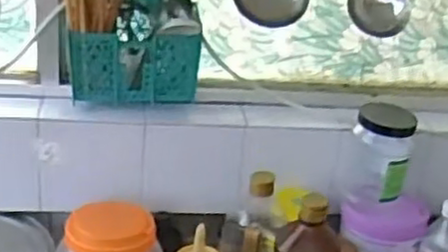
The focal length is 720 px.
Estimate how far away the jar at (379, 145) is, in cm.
109.1
